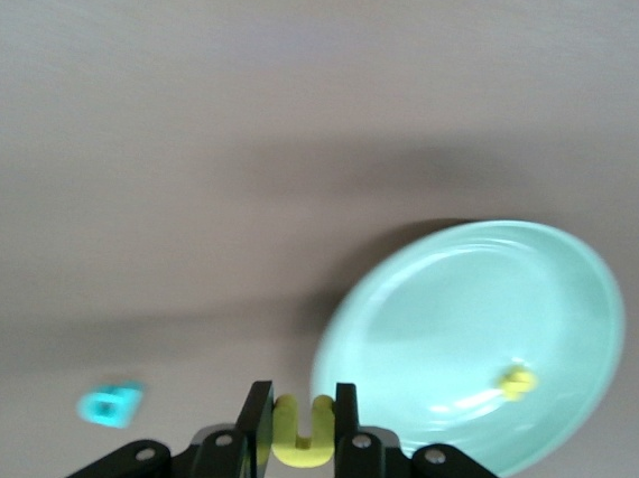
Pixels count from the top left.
What's the 3D distance the point at [416, 219] to the green plate located at [478, 329]?
About 8.9 centimeters
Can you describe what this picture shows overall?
A black gripper holds a yellow U-shaped piece above a plain greyish surface. To the right is a pale turquoise plate with a small yellow object on it, and to the left is a small bright blue object. The picture is somewhat blurry.
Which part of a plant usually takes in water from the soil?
The roots
What distance separates the point at [209, 33] from the camera?
About 20.9 centimeters
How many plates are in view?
One
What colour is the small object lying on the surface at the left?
Bright blue
Give me the depth of the point at [99, 93].
About 21.2 centimeters
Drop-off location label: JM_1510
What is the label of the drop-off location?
JM_1510
